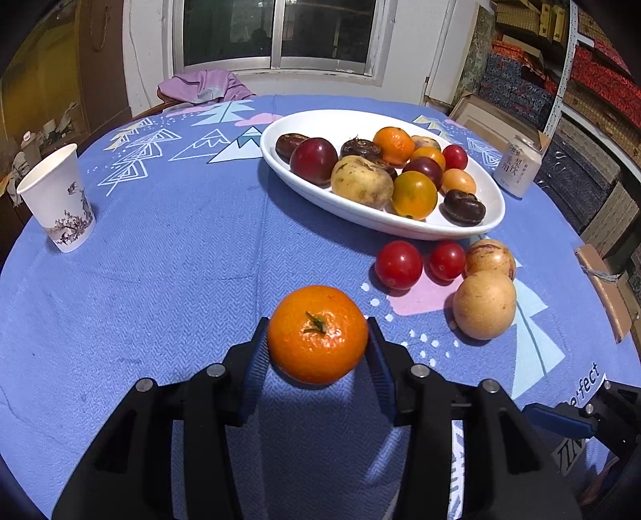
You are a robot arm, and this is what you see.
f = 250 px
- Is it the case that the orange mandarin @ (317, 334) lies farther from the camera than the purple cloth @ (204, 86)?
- no
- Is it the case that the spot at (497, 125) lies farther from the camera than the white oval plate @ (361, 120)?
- yes
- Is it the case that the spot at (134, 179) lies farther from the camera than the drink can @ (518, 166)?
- no
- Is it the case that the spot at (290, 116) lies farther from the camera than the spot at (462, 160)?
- yes
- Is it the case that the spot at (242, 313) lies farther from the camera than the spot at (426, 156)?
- no
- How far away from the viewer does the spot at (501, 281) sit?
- From the lens, the spot at (501, 281) is about 117mm away.
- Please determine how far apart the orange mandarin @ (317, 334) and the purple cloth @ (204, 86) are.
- From the orange mandarin @ (317, 334) to the purple cloth @ (204, 86) it is 1054mm.
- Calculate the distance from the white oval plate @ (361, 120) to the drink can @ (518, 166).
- The 3D distance between the white oval plate @ (361, 120) and the drink can @ (518, 166) comes to 246mm.
